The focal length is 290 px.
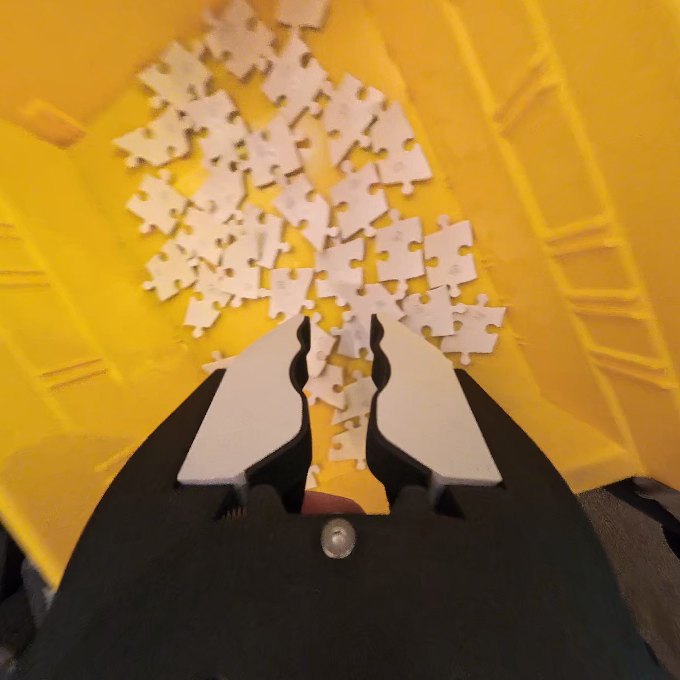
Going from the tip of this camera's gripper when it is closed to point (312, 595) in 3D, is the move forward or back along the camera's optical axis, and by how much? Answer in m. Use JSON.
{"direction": "back", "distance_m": 0.100}

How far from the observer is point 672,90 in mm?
58

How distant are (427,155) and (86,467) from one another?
0.208 meters

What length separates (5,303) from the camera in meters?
0.114

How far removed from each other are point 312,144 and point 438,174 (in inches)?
2.67

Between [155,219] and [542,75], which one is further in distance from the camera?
[155,219]

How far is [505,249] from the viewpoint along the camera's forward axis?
0.127 meters

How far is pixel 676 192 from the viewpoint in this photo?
0.065 metres

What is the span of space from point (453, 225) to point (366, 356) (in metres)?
0.084

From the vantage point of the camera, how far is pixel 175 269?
0.564 feet

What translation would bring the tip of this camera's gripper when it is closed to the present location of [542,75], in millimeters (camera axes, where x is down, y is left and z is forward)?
(-61, -55, -65)

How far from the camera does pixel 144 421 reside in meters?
0.144

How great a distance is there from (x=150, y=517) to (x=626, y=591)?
146.8 cm

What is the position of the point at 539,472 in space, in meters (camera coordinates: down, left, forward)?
(0.029, -0.044, 0.063)

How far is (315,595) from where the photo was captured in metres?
0.043

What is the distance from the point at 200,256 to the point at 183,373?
0.072 meters

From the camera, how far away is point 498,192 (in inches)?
4.48

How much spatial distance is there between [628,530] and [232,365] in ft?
4.321

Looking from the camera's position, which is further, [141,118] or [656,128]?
[141,118]

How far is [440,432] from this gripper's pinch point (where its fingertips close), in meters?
0.083

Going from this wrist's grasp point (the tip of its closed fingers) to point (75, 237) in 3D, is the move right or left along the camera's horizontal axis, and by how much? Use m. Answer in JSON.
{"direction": "left", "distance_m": 0.139}

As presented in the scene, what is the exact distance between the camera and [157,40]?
14.4 centimetres

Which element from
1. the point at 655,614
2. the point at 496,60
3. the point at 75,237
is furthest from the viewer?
the point at 655,614

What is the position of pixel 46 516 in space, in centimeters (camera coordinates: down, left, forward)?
(6.2, 10.2, 10.0)

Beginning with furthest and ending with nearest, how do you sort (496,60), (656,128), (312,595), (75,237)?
1. (75,237)
2. (496,60)
3. (656,128)
4. (312,595)

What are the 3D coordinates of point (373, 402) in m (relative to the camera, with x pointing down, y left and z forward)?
(0.017, -0.009, 0.080)
